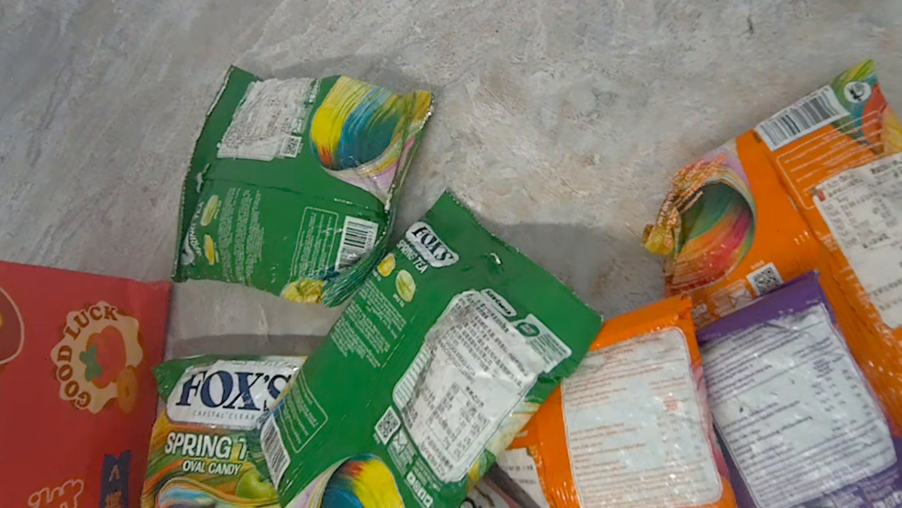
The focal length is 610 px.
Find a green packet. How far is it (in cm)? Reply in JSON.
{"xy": [305, 150], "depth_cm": 35.5}
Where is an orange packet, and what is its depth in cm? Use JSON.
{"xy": [824, 195], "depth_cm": 25.4}
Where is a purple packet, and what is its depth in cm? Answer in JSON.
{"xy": [812, 448], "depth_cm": 22.1}
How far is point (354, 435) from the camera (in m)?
0.292
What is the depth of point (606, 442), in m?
0.249
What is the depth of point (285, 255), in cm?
34.4
